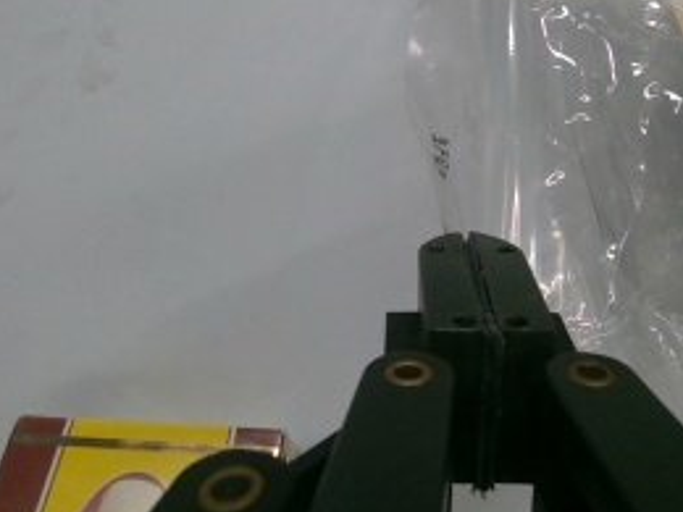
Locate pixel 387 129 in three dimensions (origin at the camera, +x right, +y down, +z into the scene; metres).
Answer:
(0.016, -0.043, 0.192)

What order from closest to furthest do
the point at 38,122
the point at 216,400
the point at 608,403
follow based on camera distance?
the point at 608,403 → the point at 216,400 → the point at 38,122

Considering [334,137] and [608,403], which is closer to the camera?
[608,403]

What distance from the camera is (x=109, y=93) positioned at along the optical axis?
0.207 meters

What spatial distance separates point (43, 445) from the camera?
12.6 centimetres

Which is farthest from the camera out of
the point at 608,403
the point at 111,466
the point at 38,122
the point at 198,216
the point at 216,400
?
the point at 38,122

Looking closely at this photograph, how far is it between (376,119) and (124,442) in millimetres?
125

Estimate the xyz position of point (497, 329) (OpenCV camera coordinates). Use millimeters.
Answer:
(23, 11, 80)

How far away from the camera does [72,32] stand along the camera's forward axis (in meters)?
0.224

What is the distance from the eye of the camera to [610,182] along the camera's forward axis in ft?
0.578

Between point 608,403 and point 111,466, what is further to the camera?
point 111,466

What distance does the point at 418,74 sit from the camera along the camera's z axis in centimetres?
20.4

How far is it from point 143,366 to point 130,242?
4.0 centimetres

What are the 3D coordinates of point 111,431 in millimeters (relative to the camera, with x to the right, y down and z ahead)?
(-48, 37, 127)

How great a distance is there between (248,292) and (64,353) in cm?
5.0

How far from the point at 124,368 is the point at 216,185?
0.203 feet

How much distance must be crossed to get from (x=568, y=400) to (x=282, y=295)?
0.359 ft

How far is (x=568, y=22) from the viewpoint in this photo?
0.210m

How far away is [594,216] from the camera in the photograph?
0.566 ft

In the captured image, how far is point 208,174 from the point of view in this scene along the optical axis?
0.188m

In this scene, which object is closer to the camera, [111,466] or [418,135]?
[111,466]

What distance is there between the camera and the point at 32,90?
21.0 cm

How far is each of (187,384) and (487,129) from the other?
0.123m
